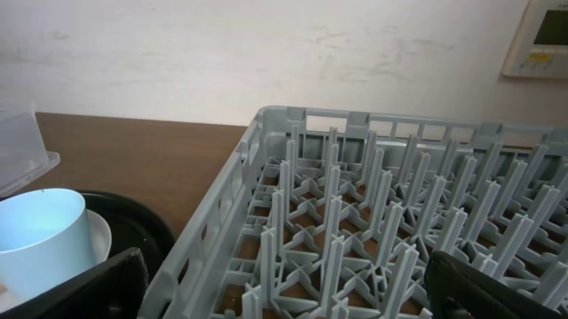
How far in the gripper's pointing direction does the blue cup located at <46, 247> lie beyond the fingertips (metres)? Roughly 0.091 m ahead of the tips.
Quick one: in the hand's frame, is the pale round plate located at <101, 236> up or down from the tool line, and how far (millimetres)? The up/down offset of the pale round plate located at <101, 236> from the tool axis, in the tool frame, is 132 mm down.
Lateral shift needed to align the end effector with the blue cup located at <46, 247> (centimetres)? Approximately 17.3 cm left.
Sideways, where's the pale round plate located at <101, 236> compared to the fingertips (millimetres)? For the pale round plate located at <101, 236>: 195 mm left.
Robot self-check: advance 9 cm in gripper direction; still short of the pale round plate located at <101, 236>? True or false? true
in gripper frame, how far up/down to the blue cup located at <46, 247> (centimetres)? For the arm to point straight at the blue cup located at <46, 247>, its up/down shift in the end effector's frame is 7.6 cm down.
